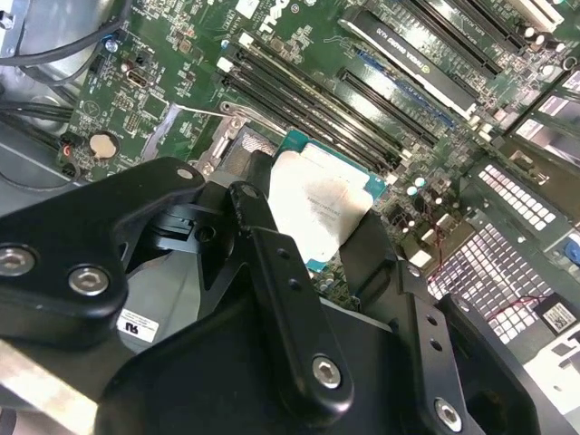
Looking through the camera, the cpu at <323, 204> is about 0.144 meters away.
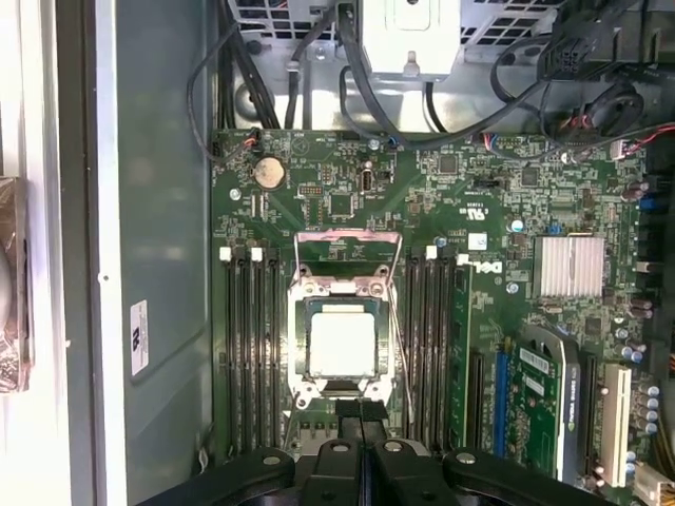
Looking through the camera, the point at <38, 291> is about 0.310 meters away.
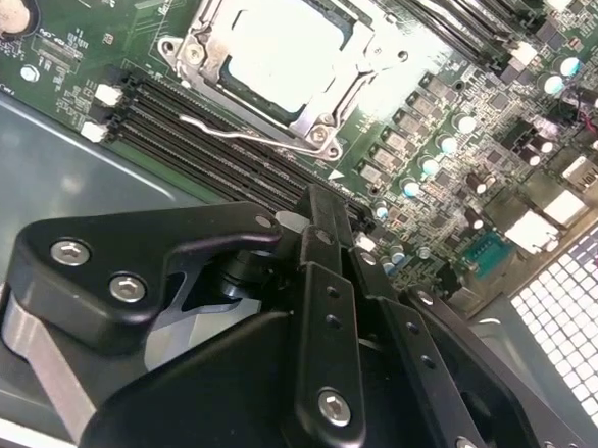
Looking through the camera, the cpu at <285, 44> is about 0.182 meters away.
